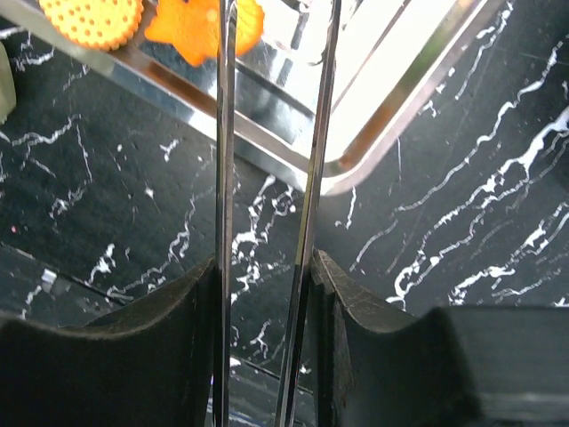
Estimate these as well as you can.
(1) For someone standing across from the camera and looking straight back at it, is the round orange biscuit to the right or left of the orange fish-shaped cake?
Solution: Right.
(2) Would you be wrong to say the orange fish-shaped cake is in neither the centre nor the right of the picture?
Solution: No.
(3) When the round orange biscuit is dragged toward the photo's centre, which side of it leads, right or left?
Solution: Right.
